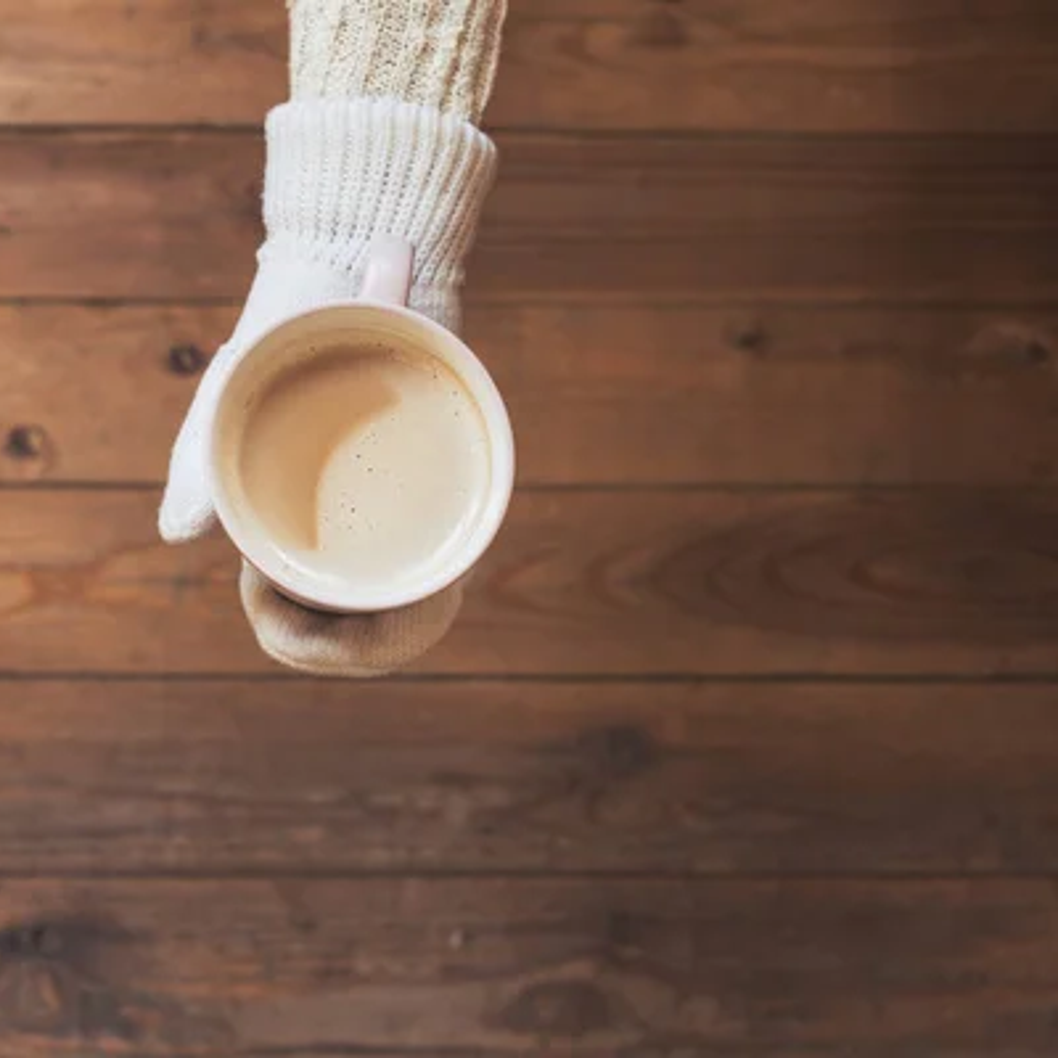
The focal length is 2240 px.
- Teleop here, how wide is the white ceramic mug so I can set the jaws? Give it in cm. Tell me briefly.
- Probably around 9.7 centimetres.
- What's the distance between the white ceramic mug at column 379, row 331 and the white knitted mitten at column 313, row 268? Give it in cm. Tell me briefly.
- Straight line: 6.8 centimetres.
